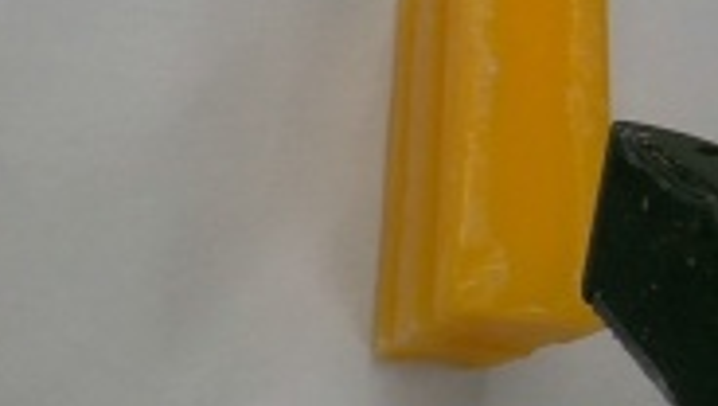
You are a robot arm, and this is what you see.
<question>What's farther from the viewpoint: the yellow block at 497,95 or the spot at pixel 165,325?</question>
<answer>The spot at pixel 165,325</answer>
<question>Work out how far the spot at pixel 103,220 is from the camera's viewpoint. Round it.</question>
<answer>~0.21m</answer>
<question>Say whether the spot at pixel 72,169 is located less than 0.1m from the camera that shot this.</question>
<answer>No</answer>
